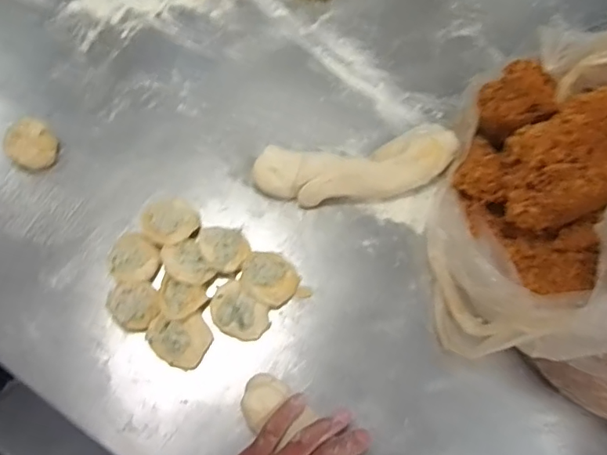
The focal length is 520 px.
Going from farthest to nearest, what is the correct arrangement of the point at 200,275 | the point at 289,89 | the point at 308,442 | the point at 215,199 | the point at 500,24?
the point at 500,24
the point at 289,89
the point at 215,199
the point at 200,275
the point at 308,442

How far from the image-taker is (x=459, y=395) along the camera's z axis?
0.55 meters

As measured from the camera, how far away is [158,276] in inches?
21.61

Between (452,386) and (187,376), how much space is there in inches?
10.68

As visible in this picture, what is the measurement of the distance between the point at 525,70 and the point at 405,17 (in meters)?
0.21

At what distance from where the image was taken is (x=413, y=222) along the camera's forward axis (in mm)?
617

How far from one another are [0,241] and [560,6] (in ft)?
2.84

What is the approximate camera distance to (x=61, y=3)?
2.271 feet

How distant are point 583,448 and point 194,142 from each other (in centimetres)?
53.1

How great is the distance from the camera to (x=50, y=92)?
650 mm

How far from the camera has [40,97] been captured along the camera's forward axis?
0.65 meters

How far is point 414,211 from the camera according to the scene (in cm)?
62.3

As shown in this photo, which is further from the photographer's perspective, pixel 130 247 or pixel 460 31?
pixel 460 31

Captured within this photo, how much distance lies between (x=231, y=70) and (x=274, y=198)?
0.19 metres

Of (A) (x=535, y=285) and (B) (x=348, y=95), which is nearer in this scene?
(A) (x=535, y=285)

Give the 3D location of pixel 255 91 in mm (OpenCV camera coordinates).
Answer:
(-64, -174, 666)

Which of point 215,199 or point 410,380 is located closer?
point 410,380

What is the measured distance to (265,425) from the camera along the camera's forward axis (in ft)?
1.61

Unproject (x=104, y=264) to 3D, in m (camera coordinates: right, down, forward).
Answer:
(-0.222, 0.041, 0.558)

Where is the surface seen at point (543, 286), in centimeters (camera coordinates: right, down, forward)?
(23.9, 6.0, 55.9)

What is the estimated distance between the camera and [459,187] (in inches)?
23.98

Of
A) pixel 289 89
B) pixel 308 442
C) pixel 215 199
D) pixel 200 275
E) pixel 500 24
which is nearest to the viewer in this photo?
pixel 308 442

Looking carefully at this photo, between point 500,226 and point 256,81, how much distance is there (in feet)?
1.12
